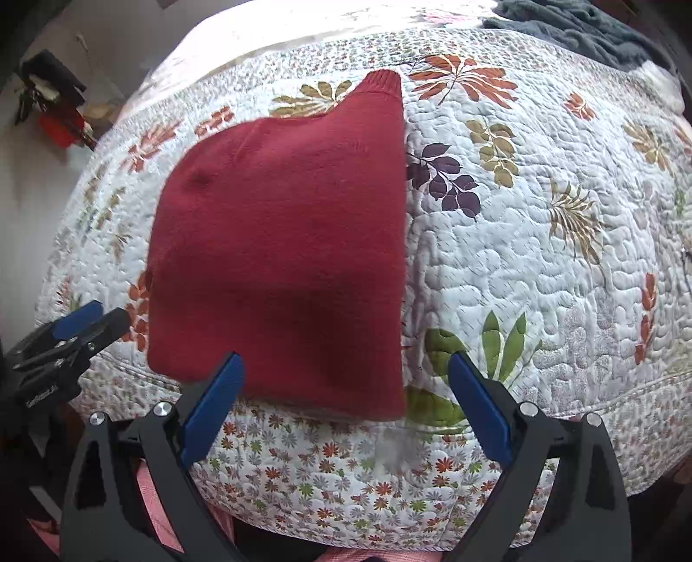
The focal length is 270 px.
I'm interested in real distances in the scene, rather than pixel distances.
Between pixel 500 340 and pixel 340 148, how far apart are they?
189mm

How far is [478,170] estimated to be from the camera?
0.685 ft

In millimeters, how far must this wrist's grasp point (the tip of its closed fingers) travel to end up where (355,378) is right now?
43

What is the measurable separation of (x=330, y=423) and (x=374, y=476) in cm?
6.1

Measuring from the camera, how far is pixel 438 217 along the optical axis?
203 mm

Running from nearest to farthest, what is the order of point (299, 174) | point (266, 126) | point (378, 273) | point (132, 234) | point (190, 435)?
point (190, 435) < point (378, 273) < point (299, 174) < point (266, 126) < point (132, 234)

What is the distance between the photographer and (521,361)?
169 millimetres

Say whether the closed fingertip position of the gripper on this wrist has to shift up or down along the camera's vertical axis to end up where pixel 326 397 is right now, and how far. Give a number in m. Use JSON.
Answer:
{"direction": "down", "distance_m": 0.041}

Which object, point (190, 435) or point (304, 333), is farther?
point (304, 333)

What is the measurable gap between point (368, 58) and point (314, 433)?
1.737 feet

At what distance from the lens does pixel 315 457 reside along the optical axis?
7.45 inches

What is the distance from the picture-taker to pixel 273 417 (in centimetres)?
20.5

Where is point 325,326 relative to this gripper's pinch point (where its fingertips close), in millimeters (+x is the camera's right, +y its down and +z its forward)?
(-15, -10, 39)

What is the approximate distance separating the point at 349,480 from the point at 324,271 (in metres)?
0.17

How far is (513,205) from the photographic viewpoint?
0.20 m

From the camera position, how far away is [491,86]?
0.24 meters

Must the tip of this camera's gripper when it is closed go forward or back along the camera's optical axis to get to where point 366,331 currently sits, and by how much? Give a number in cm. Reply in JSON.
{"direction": "forward", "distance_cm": 3.2}

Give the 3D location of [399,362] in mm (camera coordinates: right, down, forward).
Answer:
(33, 50, 164)

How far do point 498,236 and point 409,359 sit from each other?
0.12 metres

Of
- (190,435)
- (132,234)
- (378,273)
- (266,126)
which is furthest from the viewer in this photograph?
(132,234)

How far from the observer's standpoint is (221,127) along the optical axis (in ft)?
1.09

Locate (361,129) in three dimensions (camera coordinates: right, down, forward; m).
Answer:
(0.011, -0.125, 0.189)

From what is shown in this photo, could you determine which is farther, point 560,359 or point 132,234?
point 132,234

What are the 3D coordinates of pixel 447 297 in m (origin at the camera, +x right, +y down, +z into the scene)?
(0.075, 0.009, 0.189)

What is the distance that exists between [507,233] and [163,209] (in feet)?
1.04

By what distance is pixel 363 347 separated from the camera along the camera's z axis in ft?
0.53

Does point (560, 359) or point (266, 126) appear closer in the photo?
point (560, 359)
